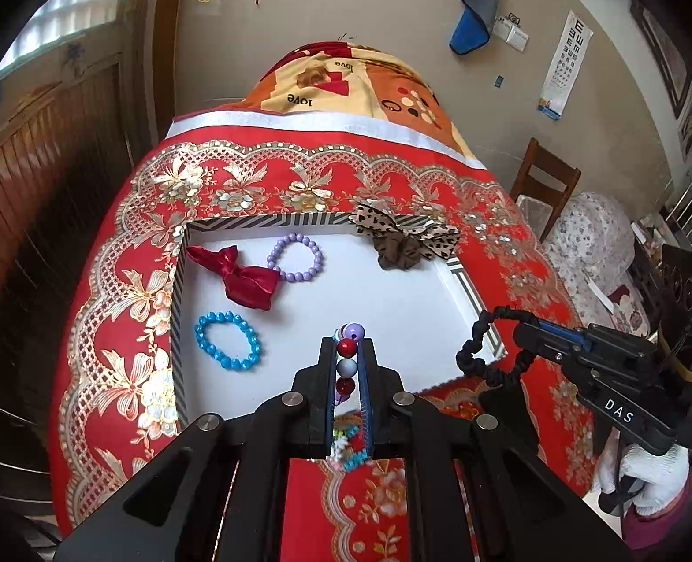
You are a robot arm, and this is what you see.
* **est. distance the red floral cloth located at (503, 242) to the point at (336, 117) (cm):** 40
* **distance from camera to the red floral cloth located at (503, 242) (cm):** 47
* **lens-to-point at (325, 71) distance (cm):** 52
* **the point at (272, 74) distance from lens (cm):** 50
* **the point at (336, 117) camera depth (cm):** 45
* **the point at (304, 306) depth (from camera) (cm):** 28
